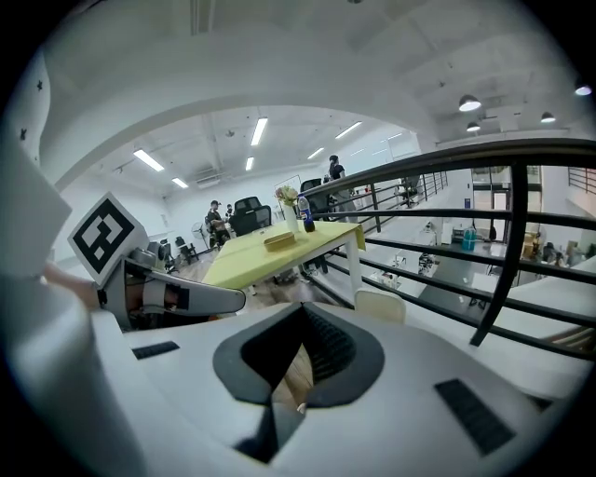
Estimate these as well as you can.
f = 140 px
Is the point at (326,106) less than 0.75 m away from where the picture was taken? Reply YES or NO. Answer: NO
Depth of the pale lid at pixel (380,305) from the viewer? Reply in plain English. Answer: From where the picture was taken, the pale lid at pixel (380,305) is about 0.41 m away.
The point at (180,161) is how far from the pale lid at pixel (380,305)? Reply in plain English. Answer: A string stretched from the pale lid at pixel (380,305) to the point at (180,161) would measure 6.17 m.
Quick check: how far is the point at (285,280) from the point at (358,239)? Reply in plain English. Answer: distance from the point at (285,280) to the point at (358,239) is roughly 1.33 m
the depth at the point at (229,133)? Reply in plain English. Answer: The point at (229,133) has a depth from the camera of 2.57 m.
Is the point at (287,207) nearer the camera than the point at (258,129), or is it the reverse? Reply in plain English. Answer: In this photo, of the point at (287,207) and the point at (258,129), the one closer to the camera is the point at (287,207).
